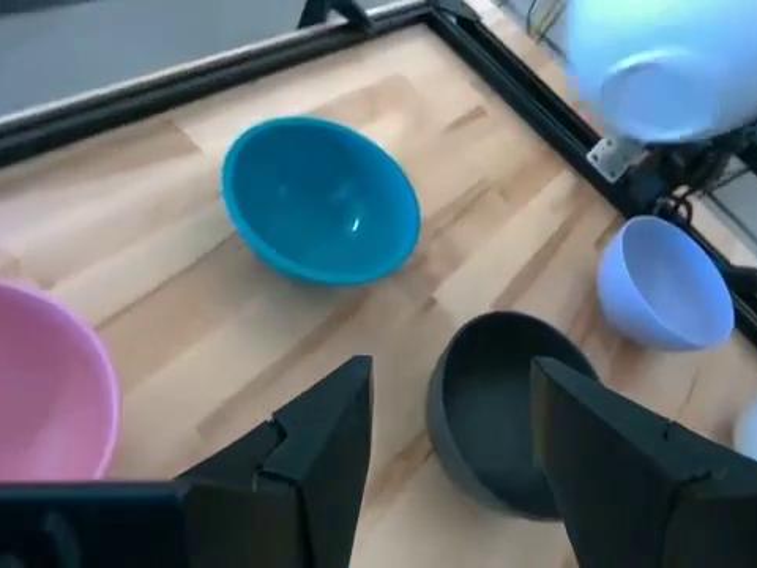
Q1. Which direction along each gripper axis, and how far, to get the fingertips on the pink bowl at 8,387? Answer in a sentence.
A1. Measured from the fingertips in the end effector's frame, the pink bowl at 8,387 lies 23.5 centimeters left, 9.4 centimeters down and 15.2 centimeters forward.

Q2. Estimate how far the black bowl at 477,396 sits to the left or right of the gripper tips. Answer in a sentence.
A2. The TCP must translate sideways to align with the black bowl at 477,396, by 4.6 centimeters right.

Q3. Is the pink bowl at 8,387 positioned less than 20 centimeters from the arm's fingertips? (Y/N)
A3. N.

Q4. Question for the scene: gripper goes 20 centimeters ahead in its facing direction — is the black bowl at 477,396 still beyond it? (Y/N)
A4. Y.

